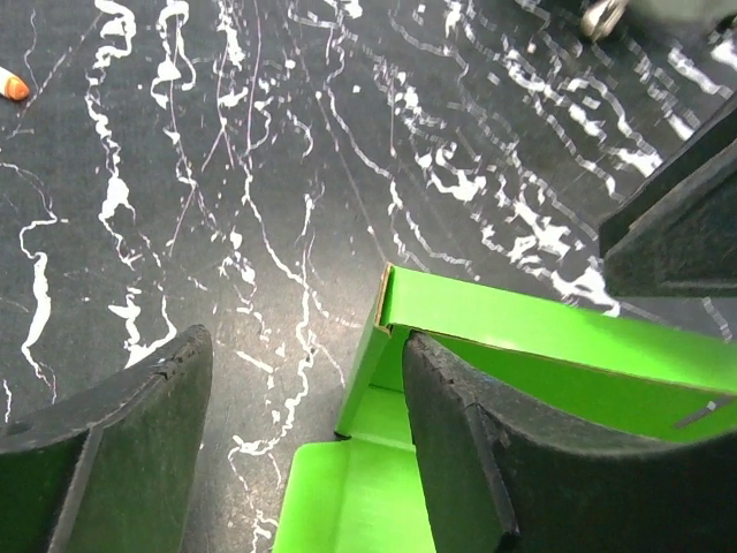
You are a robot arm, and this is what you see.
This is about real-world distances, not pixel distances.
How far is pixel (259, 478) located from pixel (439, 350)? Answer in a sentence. Pixel (259, 478) and pixel (439, 350) are 100 millimeters apart.
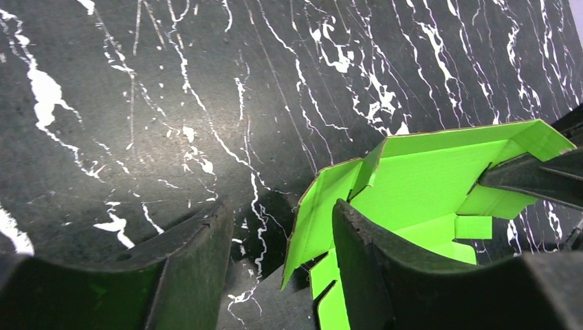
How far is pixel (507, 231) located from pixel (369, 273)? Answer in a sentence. Pixel (507, 231) and pixel (369, 273) are 336 millimeters apart.
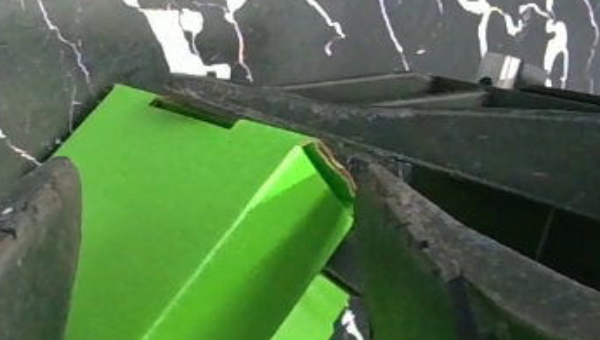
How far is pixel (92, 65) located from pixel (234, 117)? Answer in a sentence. Pixel (92, 65) and pixel (234, 117) are 59 millimeters apart.
